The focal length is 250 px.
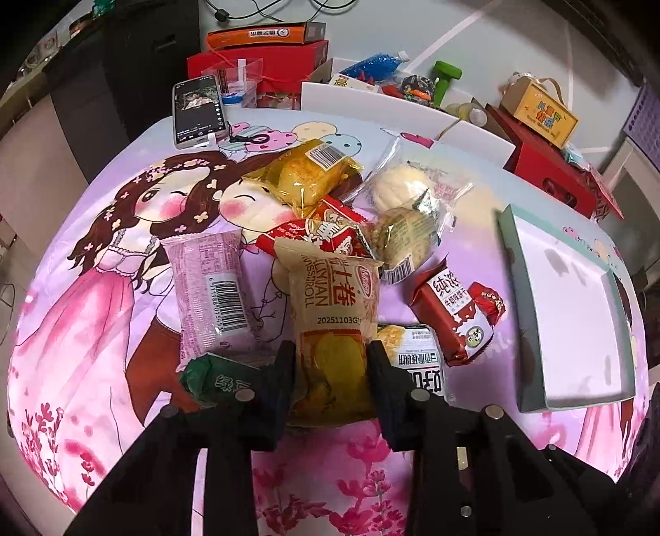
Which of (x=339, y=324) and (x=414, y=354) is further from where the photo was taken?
(x=414, y=354)

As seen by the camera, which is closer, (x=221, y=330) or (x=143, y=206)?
(x=221, y=330)

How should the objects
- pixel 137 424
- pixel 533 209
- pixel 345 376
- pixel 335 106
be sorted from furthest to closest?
1. pixel 335 106
2. pixel 533 209
3. pixel 137 424
4. pixel 345 376

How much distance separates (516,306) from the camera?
199 millimetres

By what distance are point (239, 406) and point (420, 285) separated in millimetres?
142

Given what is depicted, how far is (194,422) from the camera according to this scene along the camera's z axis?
0.065 metres

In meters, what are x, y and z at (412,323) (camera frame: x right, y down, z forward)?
(0.062, 0.030, 0.181)

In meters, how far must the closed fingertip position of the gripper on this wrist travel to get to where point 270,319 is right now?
0.058

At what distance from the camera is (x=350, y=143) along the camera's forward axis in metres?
0.288

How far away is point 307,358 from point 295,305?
2.7cm

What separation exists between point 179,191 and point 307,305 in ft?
0.657

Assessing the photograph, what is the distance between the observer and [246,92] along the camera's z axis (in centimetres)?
36.4

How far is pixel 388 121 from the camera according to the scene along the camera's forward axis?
0.359 m

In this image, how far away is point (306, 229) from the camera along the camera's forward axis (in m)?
0.170

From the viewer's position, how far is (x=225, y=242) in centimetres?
16.3

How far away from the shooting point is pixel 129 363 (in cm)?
13.9

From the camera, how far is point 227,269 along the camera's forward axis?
15.4cm

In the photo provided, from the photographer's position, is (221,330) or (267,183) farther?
(267,183)

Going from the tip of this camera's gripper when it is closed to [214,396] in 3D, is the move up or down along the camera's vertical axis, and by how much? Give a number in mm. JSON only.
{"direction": "down", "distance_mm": 22}

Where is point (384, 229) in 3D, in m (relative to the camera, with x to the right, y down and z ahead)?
(0.036, -0.035, 0.160)

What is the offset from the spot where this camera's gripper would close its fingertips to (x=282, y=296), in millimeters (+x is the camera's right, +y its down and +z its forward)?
(-33, -26, 49)

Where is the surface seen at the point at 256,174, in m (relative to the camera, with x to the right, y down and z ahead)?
(-0.059, -0.090, 0.187)

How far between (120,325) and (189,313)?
8.7cm

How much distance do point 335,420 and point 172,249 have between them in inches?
6.03

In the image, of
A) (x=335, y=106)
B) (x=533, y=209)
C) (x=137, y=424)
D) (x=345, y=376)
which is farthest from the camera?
(x=335, y=106)

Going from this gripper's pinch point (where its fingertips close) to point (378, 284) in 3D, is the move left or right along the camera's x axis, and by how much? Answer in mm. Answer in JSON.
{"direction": "right", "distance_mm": 27}

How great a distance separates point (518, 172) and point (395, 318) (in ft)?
1.574
